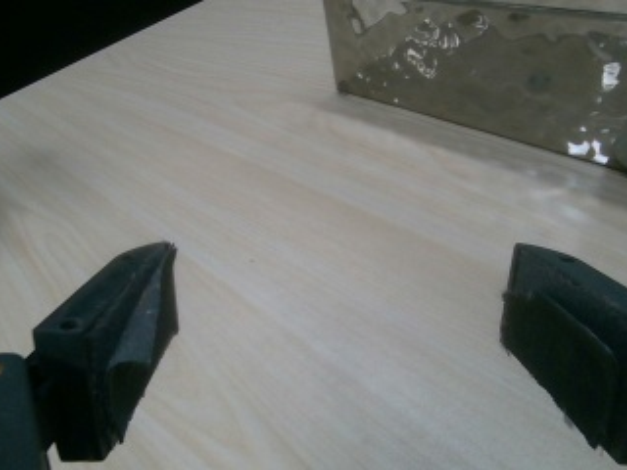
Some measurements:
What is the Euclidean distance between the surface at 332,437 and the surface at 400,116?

21.8 centimeters.

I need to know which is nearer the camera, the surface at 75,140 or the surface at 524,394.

The surface at 524,394.

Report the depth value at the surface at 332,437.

15.7 centimeters.

